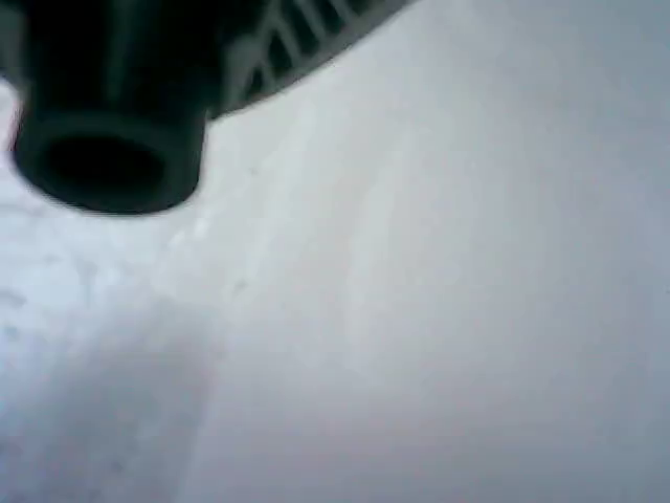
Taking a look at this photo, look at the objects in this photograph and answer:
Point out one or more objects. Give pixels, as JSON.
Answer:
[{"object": "black sleeve", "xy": [105, 158]}]

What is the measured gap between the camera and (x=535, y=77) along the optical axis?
0.501ft

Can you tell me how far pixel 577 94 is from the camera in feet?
0.508

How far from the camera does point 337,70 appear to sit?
153 mm

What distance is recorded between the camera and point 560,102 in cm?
15.6
